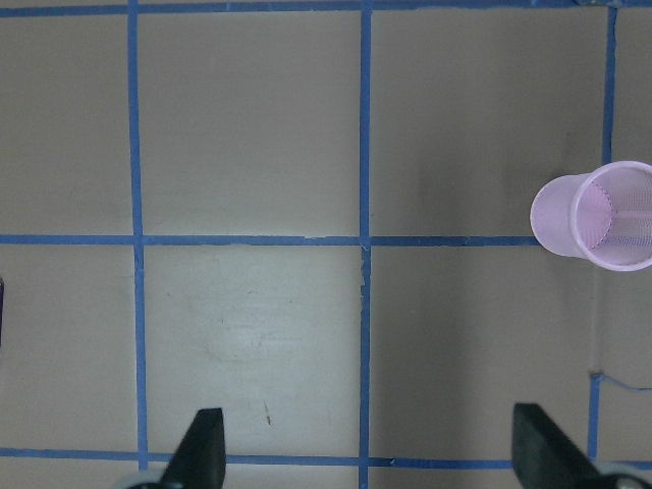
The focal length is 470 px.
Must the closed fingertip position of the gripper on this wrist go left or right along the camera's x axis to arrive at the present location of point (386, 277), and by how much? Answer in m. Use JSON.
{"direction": "right", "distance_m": 0.048}

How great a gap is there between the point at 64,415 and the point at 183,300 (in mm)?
190

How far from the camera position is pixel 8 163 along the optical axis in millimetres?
502

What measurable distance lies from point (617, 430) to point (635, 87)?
1.171 ft

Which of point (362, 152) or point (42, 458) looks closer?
point (362, 152)

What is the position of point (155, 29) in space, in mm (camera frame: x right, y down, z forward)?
(-178, -224, 486)

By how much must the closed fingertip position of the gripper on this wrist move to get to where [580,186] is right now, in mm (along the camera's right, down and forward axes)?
(194, -106, 227)

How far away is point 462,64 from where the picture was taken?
47.7cm

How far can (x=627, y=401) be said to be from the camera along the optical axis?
0.497 metres

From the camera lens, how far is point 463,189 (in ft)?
1.596

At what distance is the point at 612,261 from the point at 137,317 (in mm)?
468

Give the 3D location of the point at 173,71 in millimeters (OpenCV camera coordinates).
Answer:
(-160, -181, 488)

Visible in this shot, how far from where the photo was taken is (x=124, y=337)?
0.512 meters

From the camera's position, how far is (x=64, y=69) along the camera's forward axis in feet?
1.615

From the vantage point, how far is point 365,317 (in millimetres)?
501

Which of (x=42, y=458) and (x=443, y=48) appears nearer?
(x=443, y=48)

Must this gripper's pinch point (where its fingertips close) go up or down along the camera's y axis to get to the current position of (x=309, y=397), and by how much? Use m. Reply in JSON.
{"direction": "down", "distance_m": 0.106}

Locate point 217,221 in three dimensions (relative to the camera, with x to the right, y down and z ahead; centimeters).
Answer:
(-11.7, -2.6, 49.8)

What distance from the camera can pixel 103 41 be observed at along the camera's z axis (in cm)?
48.8

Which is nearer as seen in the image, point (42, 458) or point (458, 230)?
point (458, 230)

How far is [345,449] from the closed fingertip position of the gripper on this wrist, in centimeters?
38.8

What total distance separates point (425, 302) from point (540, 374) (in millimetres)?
144

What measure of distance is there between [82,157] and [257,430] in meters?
0.347

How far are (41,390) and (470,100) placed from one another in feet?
1.825

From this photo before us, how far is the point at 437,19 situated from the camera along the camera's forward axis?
47.5 cm
